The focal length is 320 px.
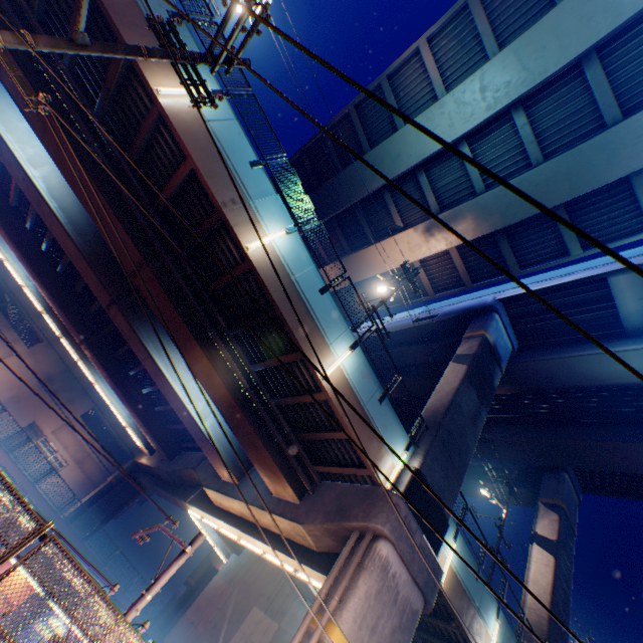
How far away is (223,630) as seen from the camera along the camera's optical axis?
2178 centimetres

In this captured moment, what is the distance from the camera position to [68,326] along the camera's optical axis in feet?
79.4

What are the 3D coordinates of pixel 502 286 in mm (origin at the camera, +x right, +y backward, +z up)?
(13476, -23891, 2576)

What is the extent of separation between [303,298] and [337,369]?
2.86 meters

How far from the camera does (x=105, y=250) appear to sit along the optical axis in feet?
51.1

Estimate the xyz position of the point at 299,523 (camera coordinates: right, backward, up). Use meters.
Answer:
(-0.84, -12.45, -7.84)

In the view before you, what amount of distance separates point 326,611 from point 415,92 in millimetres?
24181

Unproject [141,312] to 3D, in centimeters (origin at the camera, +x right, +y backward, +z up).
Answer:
(-899, -1603, 43)

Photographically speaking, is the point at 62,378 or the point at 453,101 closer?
the point at 453,101

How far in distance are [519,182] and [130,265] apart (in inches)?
737

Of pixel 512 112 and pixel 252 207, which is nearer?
pixel 252 207

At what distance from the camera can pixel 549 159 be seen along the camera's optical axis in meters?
16.4

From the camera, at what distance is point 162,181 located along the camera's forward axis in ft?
37.3

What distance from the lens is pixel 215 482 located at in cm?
1870

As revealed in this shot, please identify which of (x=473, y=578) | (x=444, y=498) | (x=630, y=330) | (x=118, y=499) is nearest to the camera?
(x=444, y=498)

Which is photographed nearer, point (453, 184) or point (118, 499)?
point (453, 184)

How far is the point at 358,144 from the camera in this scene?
22.2 metres

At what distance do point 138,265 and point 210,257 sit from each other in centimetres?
274

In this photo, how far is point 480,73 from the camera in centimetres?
1541

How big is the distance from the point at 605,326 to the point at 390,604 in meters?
19.8

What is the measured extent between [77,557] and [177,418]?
380 inches

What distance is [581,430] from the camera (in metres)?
22.8

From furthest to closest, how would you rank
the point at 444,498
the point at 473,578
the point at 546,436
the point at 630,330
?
the point at 546,436 > the point at 630,330 > the point at 473,578 > the point at 444,498
